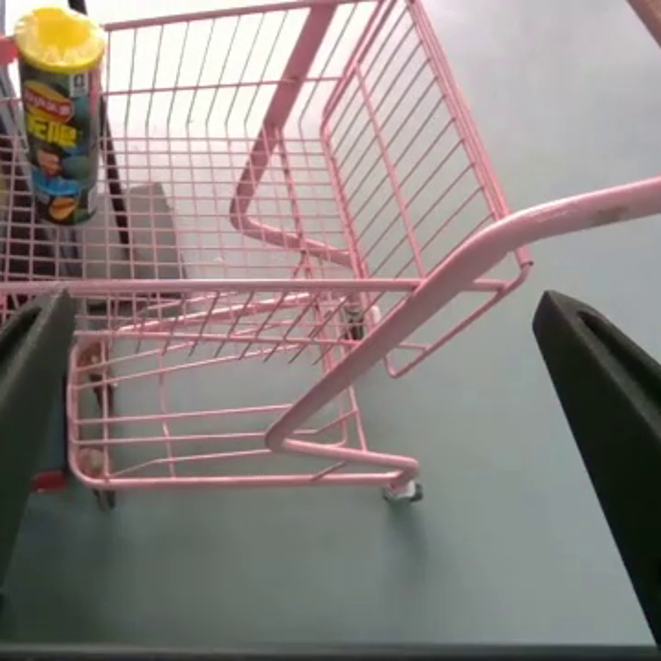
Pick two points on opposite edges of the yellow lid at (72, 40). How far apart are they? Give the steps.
Real size ≈ 6.8 cm
Edge pixels: (15, 40), (105, 40)
Size in pixels = 105 − 15 = 90 px
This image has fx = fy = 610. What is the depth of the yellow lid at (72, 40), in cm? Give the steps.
Distance from the camera = focal length × real size ÷ size in pixels = 610 × 6.8 ÷ 90 = 46.1 cm
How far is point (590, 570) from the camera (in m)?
1.171
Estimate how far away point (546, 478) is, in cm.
124.9
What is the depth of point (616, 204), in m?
0.376
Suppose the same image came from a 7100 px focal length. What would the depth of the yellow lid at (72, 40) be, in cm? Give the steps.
Distance from the camera = focal length × real size ÷ size in pixels = 7100 × 6.8 ÷ 90 = 536.4 cm
